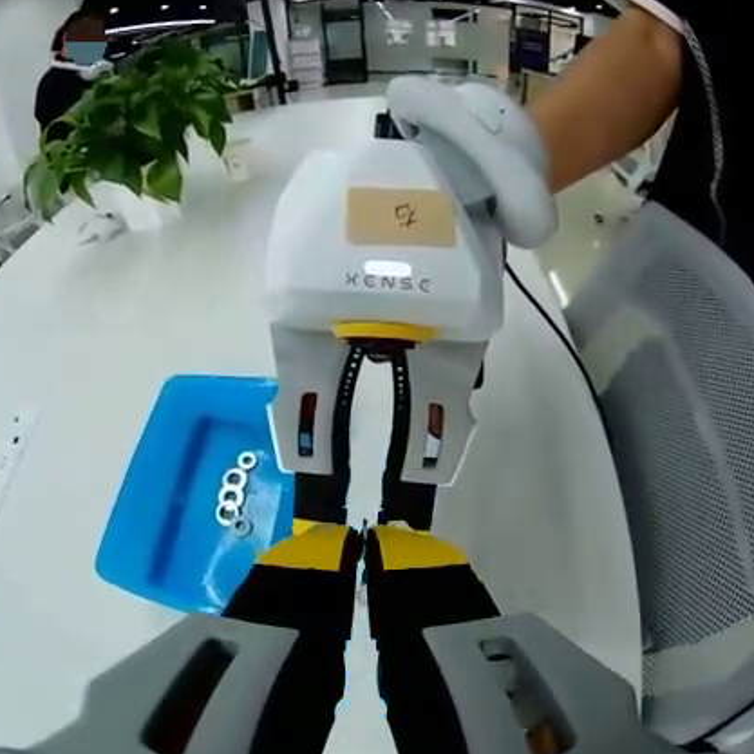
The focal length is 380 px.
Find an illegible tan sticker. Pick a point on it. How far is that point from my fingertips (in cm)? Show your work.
Where the fingertips would meet: pixel (368, 535), depth ≈ 11.6 cm
Illegible tan sticker: pixel (400, 216), depth ≈ 8.6 cm
Ahead = object depth − fingertip depth = 8.6 − 11.6 = -3.0 cm
Right of the fingertips ≈ 0.7 cm
Down from the fingertips ≈ -9.2 cm
Straight-line distance = √(ahead² + right² + down²) = √((-3.0)² + 0.7² + (-9.2)²) = 9.7 cm
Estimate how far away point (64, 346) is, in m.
0.396
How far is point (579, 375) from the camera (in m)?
0.315
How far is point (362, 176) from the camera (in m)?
0.089
